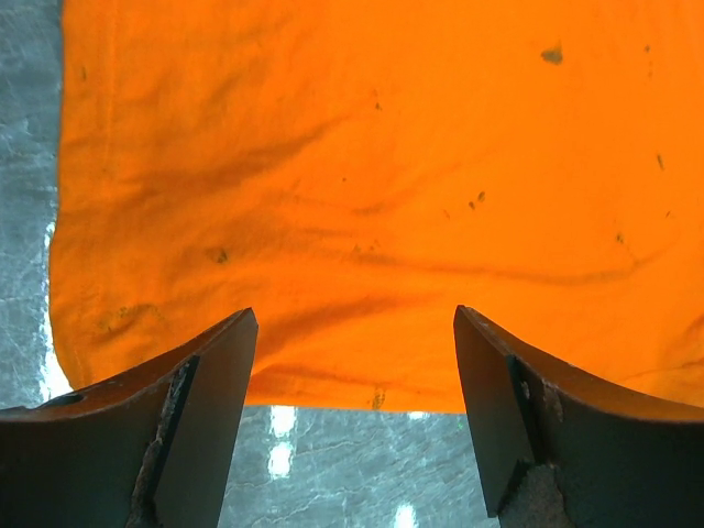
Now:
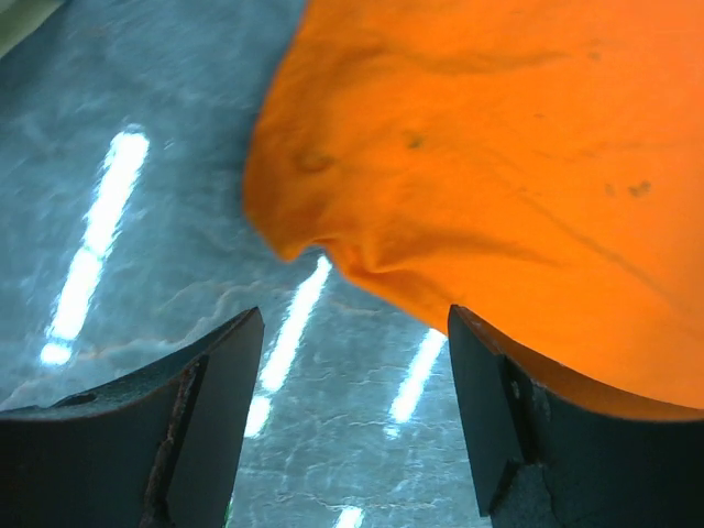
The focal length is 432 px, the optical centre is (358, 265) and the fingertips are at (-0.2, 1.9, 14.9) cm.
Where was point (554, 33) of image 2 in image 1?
[327, 102]
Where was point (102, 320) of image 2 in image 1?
out of view
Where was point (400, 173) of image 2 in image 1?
[221, 286]
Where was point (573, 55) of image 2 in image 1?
[356, 114]
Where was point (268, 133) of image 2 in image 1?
[64, 310]
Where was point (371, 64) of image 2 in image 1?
[145, 209]
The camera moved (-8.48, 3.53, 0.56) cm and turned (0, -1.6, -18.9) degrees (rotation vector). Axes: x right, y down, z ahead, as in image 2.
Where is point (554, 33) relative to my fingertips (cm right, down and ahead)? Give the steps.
Match in image 1: (327, 102)
Lens distortion: small
With the camera's turn undone = (327, 102) rotated by (0, 1.6, 18.9) degrees = (393, 103)
Shift in x = 393 − 554 = -161 px
Pixels from centre = 393 − 358 = 35 px
Depth = (focal length × move right − pixels from centre × move ahead) / shift = (432 × (-8.48) − 35 × 0.56) / (-161) = (-3663.36 − 19.6) / (-161) = -3682.96 / (-161) = 22.9 cm
Right of the camera ≈ 10.6 cm
Down from the camera ≈ -12.5 cm
From the fingertips = (right, down, depth) − fingertips = (10.6, -12.5, 22.9) − (-0.2, 1.9, 14.9) = (10.8, -14.4, 8.0) cm
Between the fingers? no
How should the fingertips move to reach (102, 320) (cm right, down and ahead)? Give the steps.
Match in image 1: out of view, so can't triangulate
Depth by eye ≈ 18.9 cm
Right of the camera = (x − centre x) × depth / focal length = (102 − 358) × 18.9 / 432 = -11.2 cm
Down from the camera = (y − centre y) × depth / focal length = (320 − 265) × 18.9 / 432 = 2.4 cm
From the fingertips = (right, down, depth) − fingertips = (-11.2, 2.4, 18.9) − (-0.2, 1.9, 14.9) = (-11.0, 0.5, 4.0) cm
Between the fingers? no
